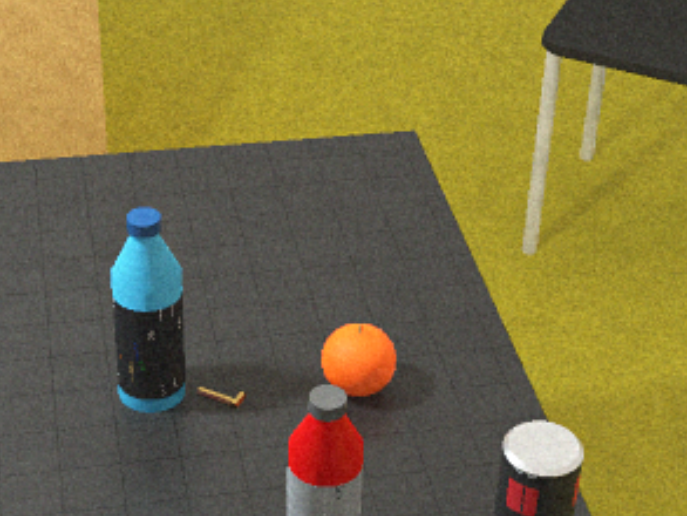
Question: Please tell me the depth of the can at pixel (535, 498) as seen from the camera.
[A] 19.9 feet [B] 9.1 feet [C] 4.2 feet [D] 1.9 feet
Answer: [C] 4.2 feet

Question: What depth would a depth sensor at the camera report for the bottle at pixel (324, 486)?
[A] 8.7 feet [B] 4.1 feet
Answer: [B] 4.1 feet

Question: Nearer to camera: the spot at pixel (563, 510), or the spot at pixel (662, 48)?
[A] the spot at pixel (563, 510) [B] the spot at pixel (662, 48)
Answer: [A] the spot at pixel (563, 510)

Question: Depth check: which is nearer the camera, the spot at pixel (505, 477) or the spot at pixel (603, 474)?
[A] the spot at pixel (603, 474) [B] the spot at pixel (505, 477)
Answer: [B] the spot at pixel (505, 477)

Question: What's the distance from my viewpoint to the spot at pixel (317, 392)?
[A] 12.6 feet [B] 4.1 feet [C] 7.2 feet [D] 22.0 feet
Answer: [B] 4.1 feet

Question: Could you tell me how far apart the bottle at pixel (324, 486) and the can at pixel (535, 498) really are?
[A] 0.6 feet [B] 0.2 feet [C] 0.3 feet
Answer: [A] 0.6 feet

